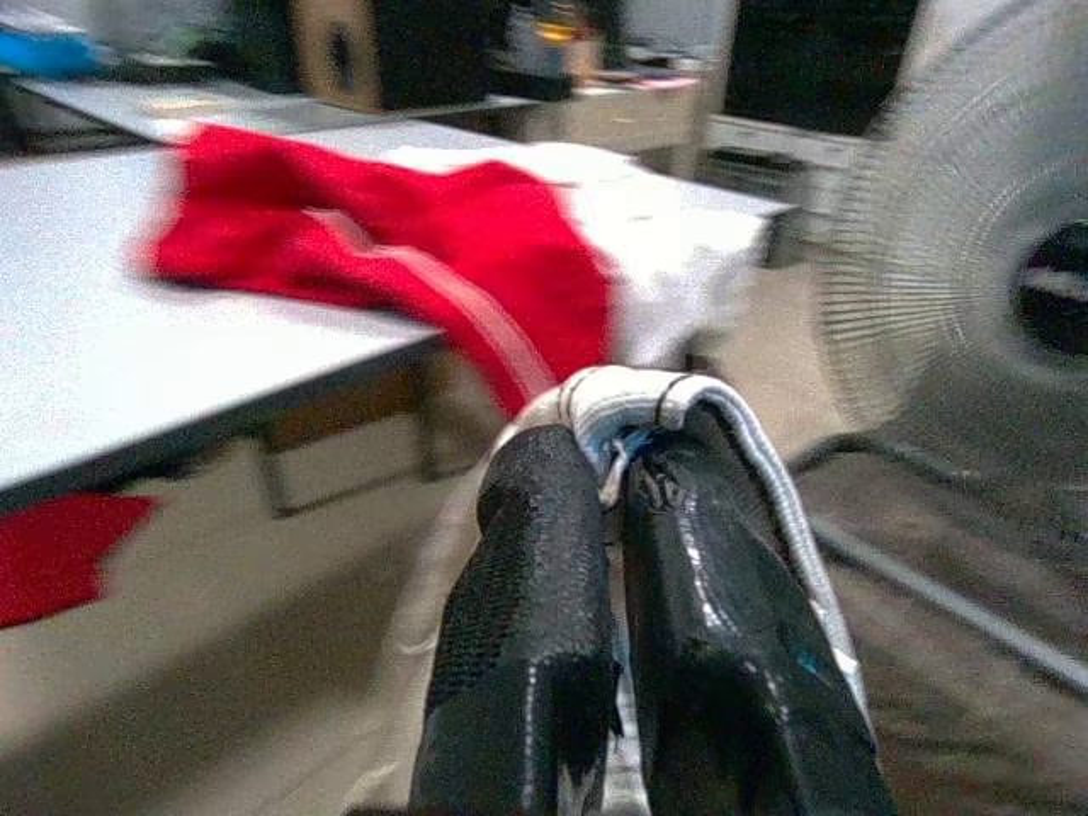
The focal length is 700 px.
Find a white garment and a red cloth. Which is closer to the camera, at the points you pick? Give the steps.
White garment: pixel (682, 262), depth ≈ 58.3 cm
Red cloth: pixel (470, 250), depth ≈ 49.6 cm
Comparison: 49.6 < 58.3
Answer: red cloth
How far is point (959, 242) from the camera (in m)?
0.553
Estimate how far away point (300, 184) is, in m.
0.519
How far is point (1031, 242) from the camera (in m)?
0.514
